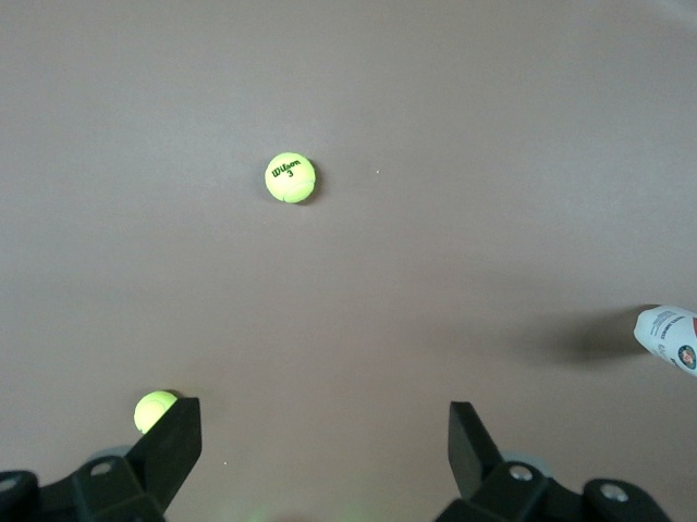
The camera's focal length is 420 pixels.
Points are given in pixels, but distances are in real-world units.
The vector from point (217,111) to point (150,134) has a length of 11 cm.
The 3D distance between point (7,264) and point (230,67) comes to 48 cm.
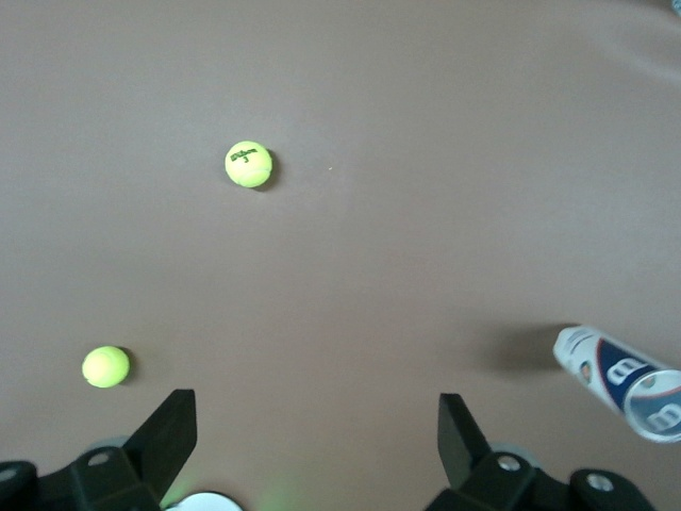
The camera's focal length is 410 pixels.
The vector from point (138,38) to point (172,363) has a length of 54 cm.
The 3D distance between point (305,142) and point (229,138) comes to 13 cm.
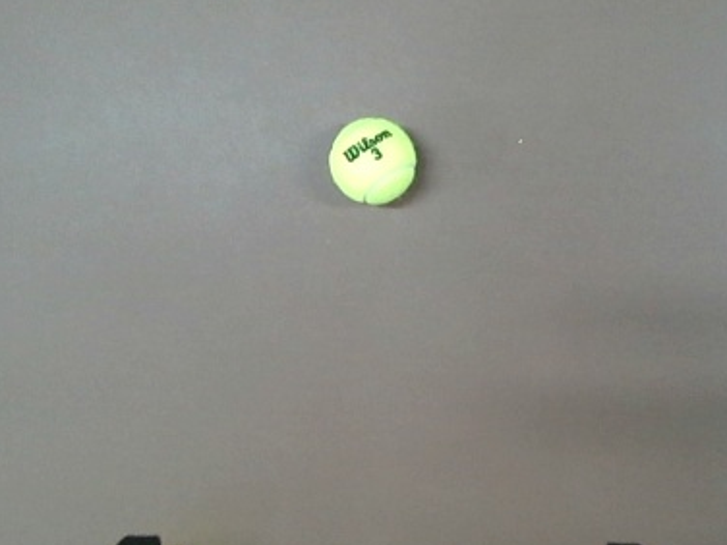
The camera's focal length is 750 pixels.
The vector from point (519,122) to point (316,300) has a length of 23 cm.
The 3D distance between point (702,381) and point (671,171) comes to 18 cm.
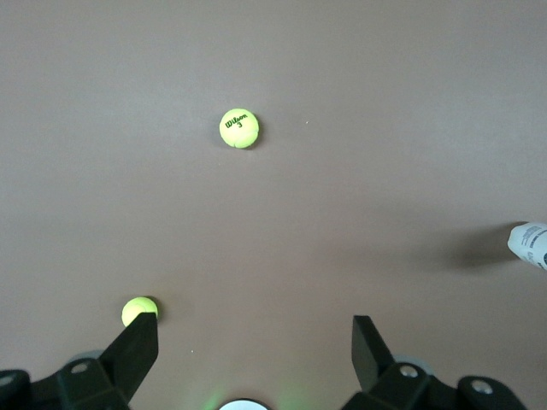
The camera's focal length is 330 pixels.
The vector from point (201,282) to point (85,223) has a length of 27 cm.
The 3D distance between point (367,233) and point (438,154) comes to 20 cm.
